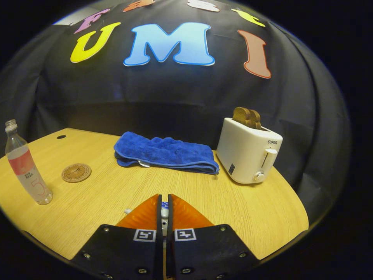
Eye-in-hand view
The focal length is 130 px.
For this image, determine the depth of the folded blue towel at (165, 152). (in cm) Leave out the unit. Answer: 36.8
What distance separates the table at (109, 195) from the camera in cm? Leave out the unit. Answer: 19.7
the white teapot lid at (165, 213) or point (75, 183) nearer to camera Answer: white teapot lid at (165, 213)
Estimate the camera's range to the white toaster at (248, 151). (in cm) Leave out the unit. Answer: 27.8
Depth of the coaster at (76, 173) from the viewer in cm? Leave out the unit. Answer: 21.9
